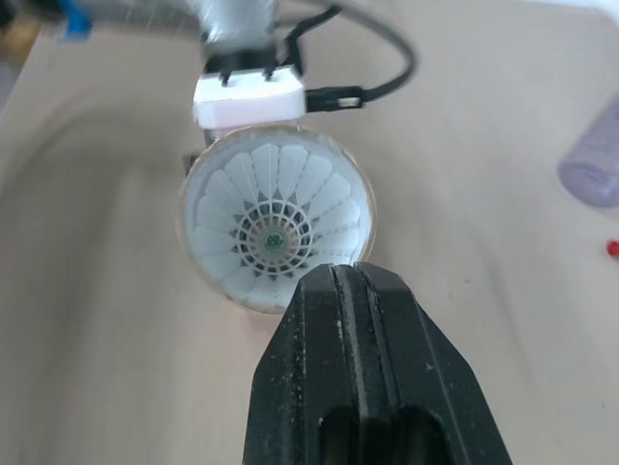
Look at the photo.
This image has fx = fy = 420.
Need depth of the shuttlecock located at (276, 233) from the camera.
24.4 cm
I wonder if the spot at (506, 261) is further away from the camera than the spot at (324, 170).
yes
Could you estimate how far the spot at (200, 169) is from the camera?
22.0 cm
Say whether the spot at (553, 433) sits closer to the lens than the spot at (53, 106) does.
yes
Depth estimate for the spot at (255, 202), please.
23.7 cm
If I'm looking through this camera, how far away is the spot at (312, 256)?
24.5 cm
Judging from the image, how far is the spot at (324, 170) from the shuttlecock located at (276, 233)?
4.6 cm
